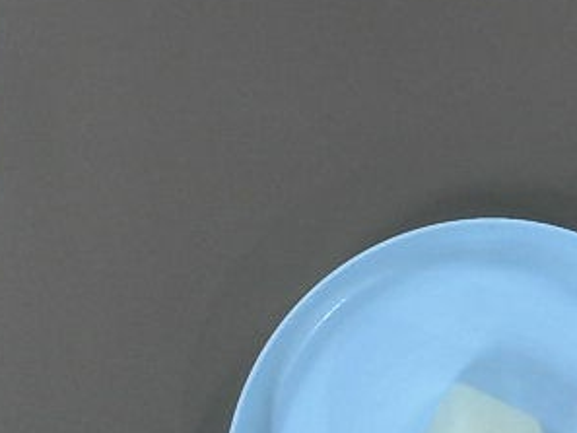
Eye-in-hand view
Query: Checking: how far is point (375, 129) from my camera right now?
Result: ~0.332 metres
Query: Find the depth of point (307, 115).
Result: ~0.331 metres
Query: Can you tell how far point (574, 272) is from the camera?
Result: ~0.325 metres
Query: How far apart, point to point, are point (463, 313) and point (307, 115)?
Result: ~0.092 metres
